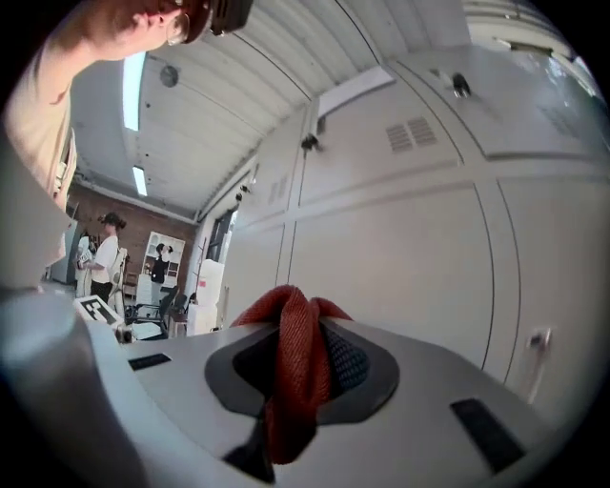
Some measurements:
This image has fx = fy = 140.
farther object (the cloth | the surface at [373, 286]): surface at [373, 286]
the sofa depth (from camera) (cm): no sofa visible
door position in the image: [400, 268]
